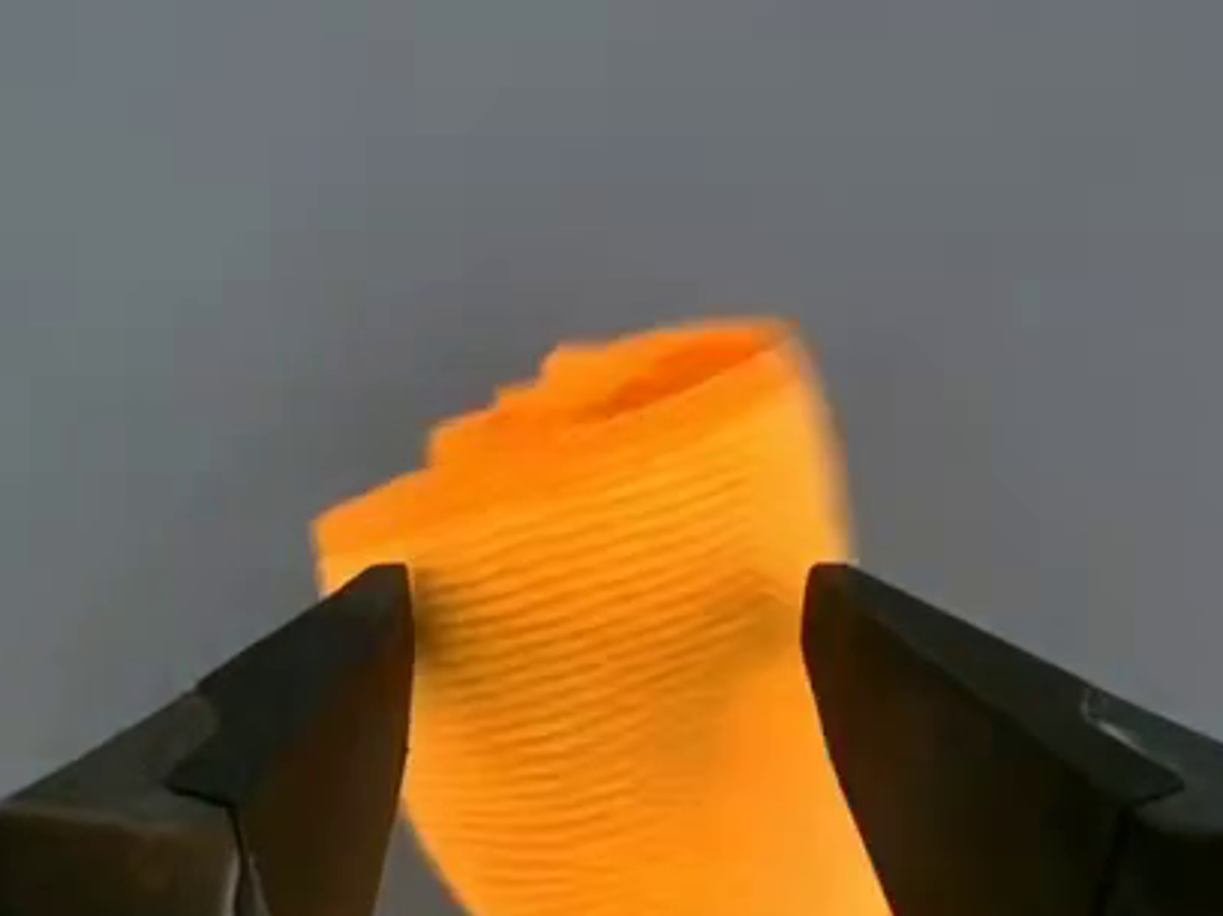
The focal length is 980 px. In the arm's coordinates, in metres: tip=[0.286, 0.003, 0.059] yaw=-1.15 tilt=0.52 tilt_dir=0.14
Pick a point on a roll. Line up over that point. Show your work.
Roll: at (632, 650)
Where the gripper would land: (609, 616)
Gap right in the picture ≈ 0.001 m
Gap up in the picture ≈ -0.004 m
Picture right, in the arm's axes = (cos(yaw), sin(yaw)) = (cos(-1.15), sin(-1.15)) = (0.408, -0.913)
Picture up, in the arm's axes = (-sin(yaw), cos(yaw)) = (0.913, 0.408)
Move = gap right * picture right + gap up * picture up = 0.001 * (0.408, -0.913) + (-0.004) * (0.913, 0.408) = (-0.003, -0.003) m
Target = tip + move = (0.286, 0.003) + (-0.003, -0.003) = (0.283, 0.000) m
Distance to move = sqrt((-0.003)^2 + (-0.003)^2) = 0.004 m
Lined up before the move (within 0.02 m)? 0.004 < 0.02, so yes
